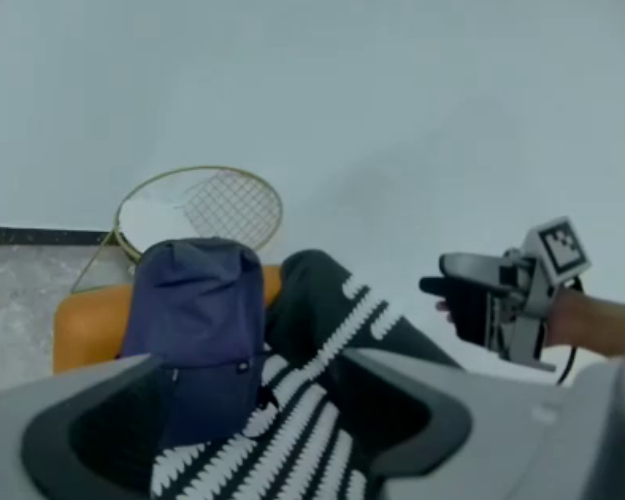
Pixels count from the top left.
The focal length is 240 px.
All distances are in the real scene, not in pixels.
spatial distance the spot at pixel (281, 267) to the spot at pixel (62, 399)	24 inches
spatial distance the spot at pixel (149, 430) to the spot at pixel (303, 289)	22 inches
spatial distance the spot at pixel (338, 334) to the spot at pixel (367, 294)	5 inches
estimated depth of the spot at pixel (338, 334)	24 inches
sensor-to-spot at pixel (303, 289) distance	25 inches
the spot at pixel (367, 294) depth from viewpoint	25 inches
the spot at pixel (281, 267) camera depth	26 inches
